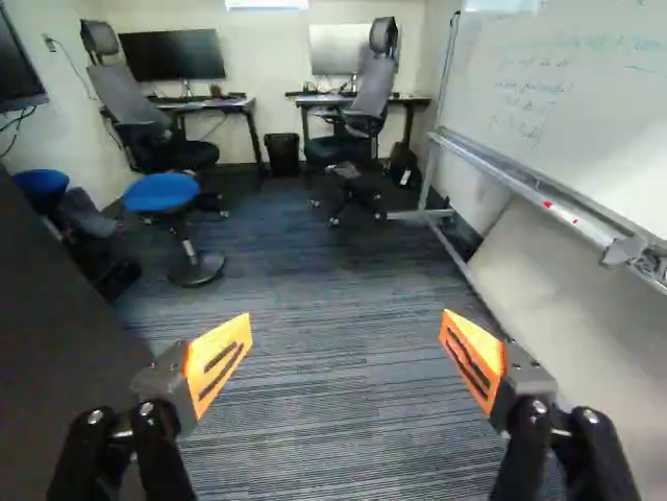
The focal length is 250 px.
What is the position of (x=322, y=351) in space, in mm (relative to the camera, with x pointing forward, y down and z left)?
(1121, 408, 93)

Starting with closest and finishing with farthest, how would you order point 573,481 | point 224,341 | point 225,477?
1. point 573,481
2. point 224,341
3. point 225,477

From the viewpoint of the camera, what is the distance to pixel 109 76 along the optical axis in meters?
1.527

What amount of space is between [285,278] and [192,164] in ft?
3.504

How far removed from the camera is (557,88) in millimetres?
769

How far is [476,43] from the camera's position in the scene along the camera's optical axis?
3.721 feet

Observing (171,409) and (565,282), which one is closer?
(171,409)

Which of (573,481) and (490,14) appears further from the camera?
(490,14)

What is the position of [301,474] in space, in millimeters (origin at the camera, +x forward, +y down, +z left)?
(789, 686, 133)

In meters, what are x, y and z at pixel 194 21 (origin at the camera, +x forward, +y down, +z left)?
(2.107, -2.093, 1.300)

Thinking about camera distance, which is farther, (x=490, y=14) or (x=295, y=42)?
(x=295, y=42)

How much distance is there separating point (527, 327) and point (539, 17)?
1160mm

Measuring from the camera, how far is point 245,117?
8.808 feet

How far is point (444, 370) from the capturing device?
1.053 meters

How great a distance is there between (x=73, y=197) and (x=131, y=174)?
85.6 centimetres

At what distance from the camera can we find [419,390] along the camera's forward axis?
987 millimetres

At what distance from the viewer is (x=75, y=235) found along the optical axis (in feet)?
5.416

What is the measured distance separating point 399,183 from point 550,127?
1.837 m

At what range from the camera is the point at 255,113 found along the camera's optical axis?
263.1 cm

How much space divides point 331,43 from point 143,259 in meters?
2.387

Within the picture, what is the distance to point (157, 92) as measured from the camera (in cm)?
242.3

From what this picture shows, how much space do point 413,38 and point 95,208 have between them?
3.184m

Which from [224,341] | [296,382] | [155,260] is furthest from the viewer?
[155,260]
